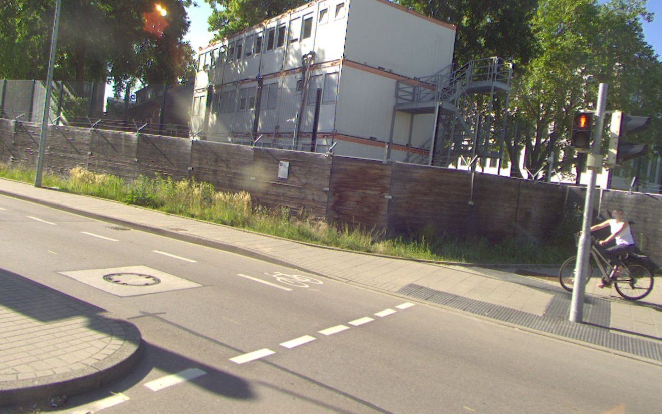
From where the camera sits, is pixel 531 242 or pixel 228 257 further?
pixel 531 242

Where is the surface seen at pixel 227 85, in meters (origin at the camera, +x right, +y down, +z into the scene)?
(-6.07, -6.81, 28.42)

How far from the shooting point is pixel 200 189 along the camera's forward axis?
1442cm

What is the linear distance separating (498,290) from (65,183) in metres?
15.3

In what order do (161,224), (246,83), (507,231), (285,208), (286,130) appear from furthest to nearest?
(246,83) → (286,130) → (507,231) → (285,208) → (161,224)

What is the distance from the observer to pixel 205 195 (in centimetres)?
1419

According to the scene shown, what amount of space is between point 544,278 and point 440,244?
249 cm

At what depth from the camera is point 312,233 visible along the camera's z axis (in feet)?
39.1

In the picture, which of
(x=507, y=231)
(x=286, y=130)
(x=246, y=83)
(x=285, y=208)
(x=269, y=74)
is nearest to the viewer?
(x=285, y=208)

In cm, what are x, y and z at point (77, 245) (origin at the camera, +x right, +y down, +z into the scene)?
(-415, 61, 801)

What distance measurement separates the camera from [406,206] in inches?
488

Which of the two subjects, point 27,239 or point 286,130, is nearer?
point 27,239

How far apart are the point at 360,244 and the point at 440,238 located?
7.41 ft

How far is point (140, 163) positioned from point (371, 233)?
27.3 feet

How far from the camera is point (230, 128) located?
2762cm

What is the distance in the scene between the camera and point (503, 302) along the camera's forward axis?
8.27m

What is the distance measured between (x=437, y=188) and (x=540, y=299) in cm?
448

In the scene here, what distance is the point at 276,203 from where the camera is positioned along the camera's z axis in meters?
13.3

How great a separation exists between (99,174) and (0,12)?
14.2m

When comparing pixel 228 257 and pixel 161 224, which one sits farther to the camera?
pixel 161 224

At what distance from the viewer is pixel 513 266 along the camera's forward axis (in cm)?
1180

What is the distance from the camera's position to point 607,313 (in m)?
8.40

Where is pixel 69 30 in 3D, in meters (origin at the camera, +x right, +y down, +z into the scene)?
(-14.32, -9.31, 26.25)
